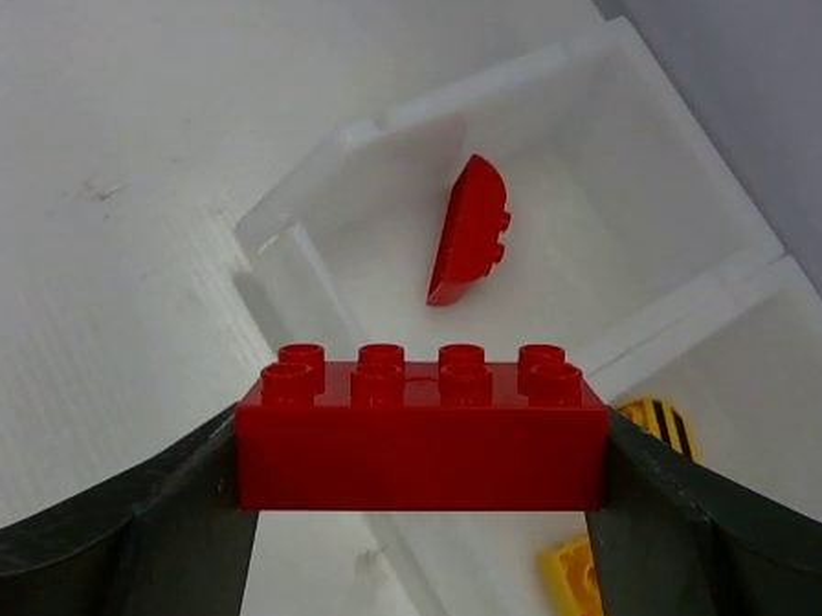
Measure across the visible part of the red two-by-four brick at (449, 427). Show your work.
Actual span ≈ 6.4 cm
Edges: (235, 427), (608, 427)
Span in pixels = 608 − 235 = 373 px
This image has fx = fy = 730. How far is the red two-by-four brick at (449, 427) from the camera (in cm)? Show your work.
Depth = focal length × actual span ÷ span in pixels = 730 × 6.4 ÷ 373 = 12.5 cm
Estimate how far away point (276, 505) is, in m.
0.124
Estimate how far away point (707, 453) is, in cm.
33.4
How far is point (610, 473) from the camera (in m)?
0.119
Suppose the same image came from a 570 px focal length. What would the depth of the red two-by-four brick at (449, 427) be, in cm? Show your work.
Depth = focal length × actual span ÷ span in pixels = 570 × 6.4 ÷ 373 = 9.8 cm
